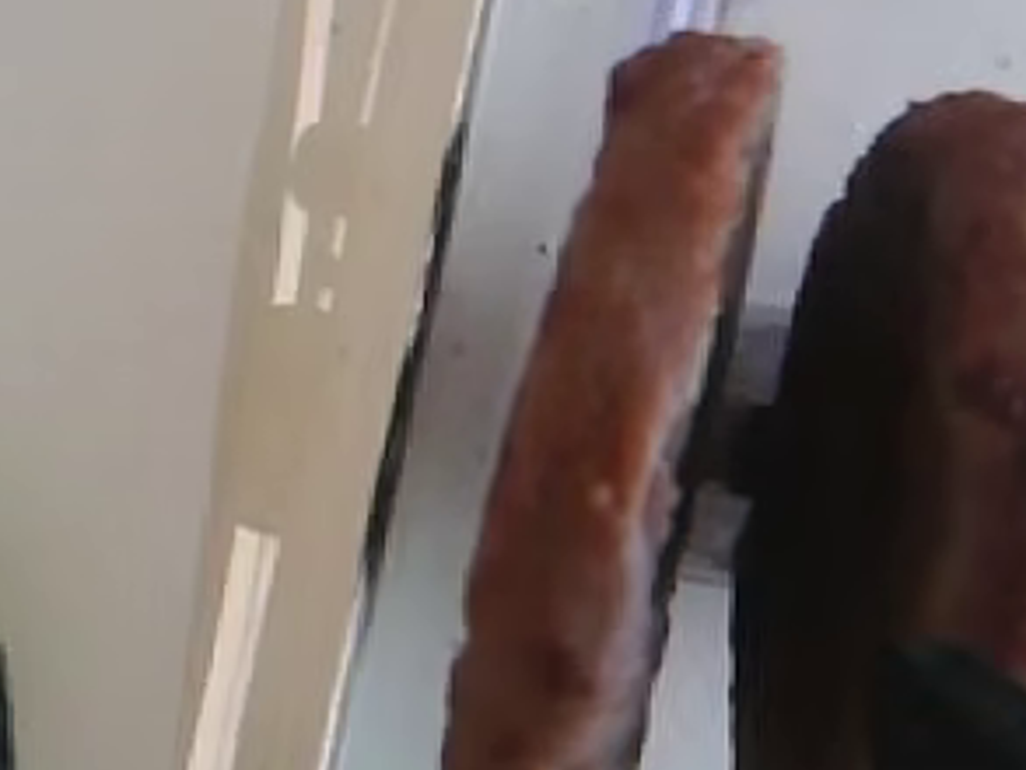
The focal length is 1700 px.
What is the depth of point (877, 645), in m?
0.151
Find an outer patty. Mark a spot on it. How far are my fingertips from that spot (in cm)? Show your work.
Where the fingertips would meet: at (438, 752), depth ≈ 12.2 cm
Outer patty: at (562, 589), depth ≈ 13.7 cm
Forward = object depth − fingertip depth = 13.7 − 12.2 = 1.5 cm
Right of the fingertips ≈ 1.0 cm
Down from the fingertips ≈ -1.0 cm
Straight-line distance = √(forward² + right² + down²) = √(1.5² + 1.0² + (-1.0)²) = 2.1 cm
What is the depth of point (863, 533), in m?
0.162
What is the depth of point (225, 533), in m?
0.231
